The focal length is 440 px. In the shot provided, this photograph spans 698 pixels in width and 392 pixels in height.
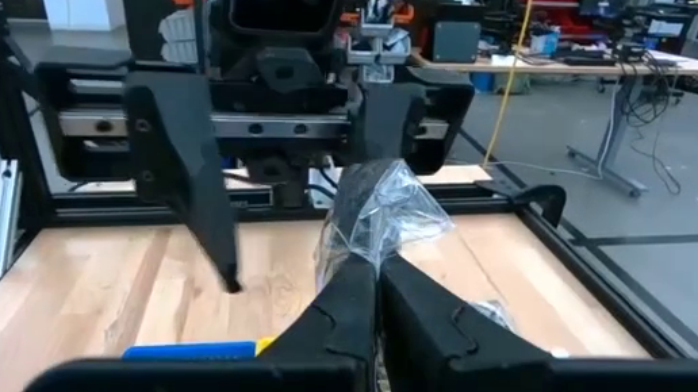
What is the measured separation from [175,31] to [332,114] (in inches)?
104.97

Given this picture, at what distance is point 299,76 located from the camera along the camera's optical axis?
18.9cm

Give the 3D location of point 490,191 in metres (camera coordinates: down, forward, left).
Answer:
(-0.008, 0.754, -0.238)

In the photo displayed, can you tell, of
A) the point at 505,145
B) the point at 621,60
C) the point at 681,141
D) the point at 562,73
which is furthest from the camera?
the point at 681,141

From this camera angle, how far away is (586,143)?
11.787ft

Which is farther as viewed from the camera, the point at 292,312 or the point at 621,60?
the point at 621,60

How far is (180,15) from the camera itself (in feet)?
8.083

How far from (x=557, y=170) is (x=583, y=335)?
2.869 m

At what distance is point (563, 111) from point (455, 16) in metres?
2.648

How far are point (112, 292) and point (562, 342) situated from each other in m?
0.510

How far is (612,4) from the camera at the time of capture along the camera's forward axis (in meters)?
4.616

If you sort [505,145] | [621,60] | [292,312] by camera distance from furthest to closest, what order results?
[505,145], [621,60], [292,312]

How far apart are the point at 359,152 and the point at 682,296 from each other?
236.8 cm

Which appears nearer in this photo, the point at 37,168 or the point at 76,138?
the point at 76,138

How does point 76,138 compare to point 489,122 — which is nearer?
point 76,138

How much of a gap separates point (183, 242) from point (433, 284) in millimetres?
570

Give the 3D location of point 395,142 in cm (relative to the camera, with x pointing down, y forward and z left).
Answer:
(-2.1, 17.7, -1.8)

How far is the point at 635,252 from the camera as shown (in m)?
2.281

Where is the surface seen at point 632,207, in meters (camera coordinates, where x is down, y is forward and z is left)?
(0.068, 2.694, -1.693)

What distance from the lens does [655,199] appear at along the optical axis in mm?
2822

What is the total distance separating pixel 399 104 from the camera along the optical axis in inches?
7.14

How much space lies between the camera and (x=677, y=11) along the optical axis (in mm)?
4691

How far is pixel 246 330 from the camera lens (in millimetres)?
465
